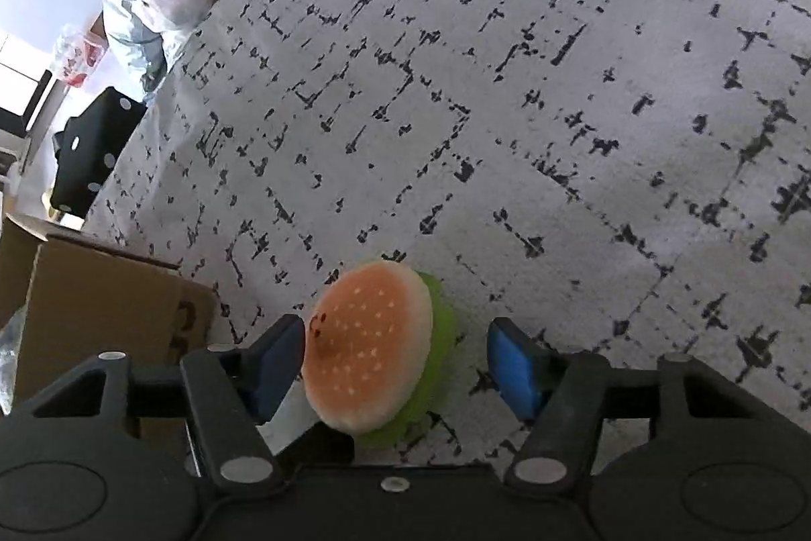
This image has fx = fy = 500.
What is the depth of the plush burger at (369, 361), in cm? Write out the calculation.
Real span ≈ 5.6 cm
Edges: (341, 431), (408, 267)
Span in the image = √((408 - 341)² + (431 - 267)²) = 177 px
Distance = focal length × real span / span in the image = 500 × 5.6 / 177 = 15.8 cm
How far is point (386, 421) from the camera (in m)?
0.14
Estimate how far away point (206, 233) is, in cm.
26.4
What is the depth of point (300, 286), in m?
0.21
